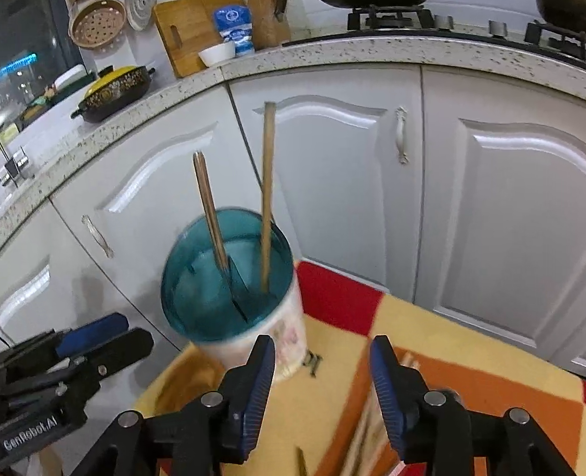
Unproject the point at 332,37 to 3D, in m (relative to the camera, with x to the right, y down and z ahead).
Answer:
(0.068, -0.402, 0.470)

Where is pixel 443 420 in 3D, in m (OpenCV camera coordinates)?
(0.040, 0.048, 0.057)

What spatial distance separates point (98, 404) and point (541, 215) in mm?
1027

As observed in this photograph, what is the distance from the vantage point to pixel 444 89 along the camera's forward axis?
0.35m

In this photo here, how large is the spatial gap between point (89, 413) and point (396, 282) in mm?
883

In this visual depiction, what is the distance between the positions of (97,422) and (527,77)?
3.573 ft

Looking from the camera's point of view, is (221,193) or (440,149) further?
(221,193)

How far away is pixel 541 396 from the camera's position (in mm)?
170

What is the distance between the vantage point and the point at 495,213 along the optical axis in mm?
423

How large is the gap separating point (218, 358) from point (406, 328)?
0.638 ft

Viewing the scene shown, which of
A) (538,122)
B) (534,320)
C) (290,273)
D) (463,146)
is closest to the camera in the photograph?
(290,273)

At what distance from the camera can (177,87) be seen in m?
0.50

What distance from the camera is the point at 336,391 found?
0.816 feet

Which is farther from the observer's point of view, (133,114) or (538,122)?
(133,114)

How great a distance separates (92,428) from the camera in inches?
19.14

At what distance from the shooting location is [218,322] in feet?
0.86

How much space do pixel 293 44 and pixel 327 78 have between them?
0.14 m

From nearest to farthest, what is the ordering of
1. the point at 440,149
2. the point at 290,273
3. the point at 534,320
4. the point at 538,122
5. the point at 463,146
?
the point at 290,273
the point at 538,122
the point at 463,146
the point at 440,149
the point at 534,320

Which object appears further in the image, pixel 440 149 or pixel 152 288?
pixel 152 288

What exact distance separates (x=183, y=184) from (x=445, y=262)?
61.0 cm

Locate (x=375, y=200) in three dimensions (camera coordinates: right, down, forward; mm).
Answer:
(175, -83, 598)

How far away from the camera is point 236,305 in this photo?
0.894 feet

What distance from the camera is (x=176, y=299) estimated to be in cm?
24.2
